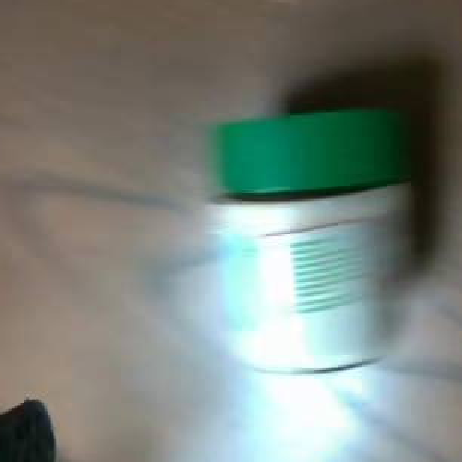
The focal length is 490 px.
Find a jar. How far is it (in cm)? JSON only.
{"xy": [311, 203], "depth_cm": 15.5}
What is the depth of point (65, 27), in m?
0.228
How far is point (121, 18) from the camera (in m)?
0.218
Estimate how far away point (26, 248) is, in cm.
27.2
